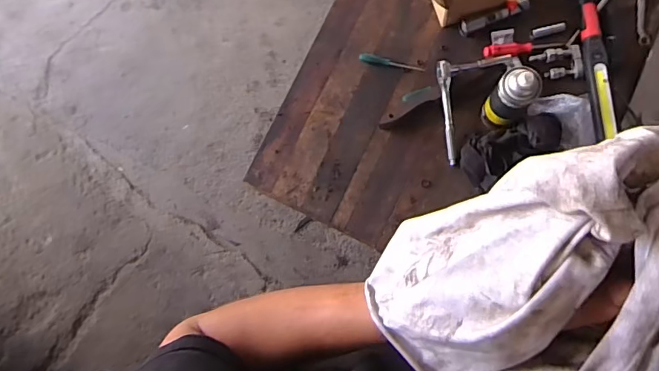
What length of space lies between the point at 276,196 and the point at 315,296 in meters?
0.54

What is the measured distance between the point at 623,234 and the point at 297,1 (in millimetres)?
1707

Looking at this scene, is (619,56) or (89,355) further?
(89,355)

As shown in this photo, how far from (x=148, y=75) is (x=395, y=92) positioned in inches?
47.22

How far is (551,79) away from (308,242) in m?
0.93

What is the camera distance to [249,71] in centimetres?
173.8

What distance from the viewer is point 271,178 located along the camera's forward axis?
937 millimetres

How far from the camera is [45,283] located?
1.62 metres

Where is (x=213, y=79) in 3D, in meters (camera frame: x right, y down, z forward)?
(-0.428, -0.390, 1.745)

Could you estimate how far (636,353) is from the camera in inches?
10.24

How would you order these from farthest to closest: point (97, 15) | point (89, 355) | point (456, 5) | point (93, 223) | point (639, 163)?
point (97, 15)
point (93, 223)
point (89, 355)
point (456, 5)
point (639, 163)

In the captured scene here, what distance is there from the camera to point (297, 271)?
61.72 inches

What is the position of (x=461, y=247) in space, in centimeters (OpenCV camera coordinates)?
(8.4, 3.9, 29.9)

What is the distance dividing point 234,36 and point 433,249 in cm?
163.5

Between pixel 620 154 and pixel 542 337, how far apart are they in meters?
0.11

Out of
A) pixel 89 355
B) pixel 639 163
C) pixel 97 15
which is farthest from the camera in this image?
pixel 97 15

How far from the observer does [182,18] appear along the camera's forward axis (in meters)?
1.79

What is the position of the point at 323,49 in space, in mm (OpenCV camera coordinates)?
(-13, -280, 973)

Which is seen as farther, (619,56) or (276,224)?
(276,224)

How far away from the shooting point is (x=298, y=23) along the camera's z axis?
5.736ft

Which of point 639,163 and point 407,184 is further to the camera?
point 407,184

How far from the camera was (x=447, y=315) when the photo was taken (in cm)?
30.1

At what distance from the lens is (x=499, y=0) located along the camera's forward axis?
2.891 feet
